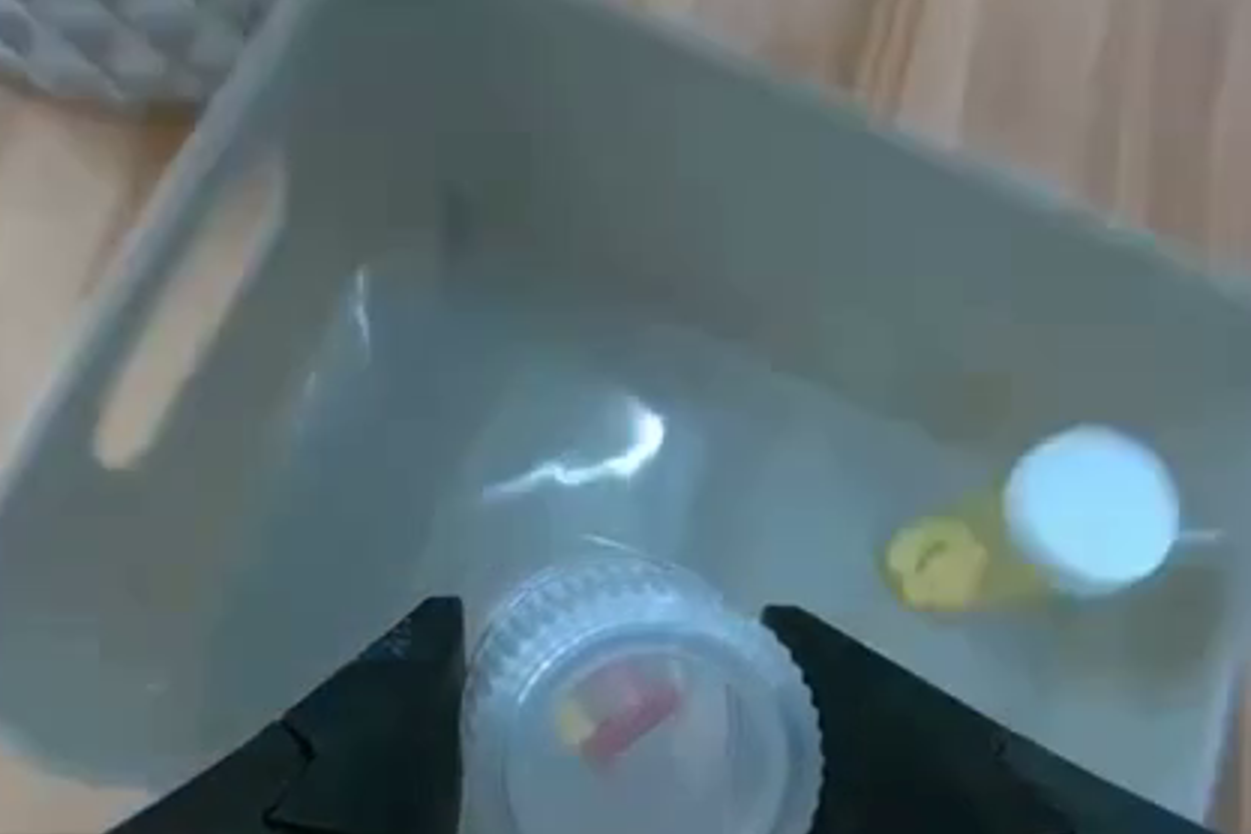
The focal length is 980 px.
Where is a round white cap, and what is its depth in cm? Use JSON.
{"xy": [1087, 490], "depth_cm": 16.7}
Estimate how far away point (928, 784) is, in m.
0.070
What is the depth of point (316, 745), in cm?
7.1
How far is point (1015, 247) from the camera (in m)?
0.173
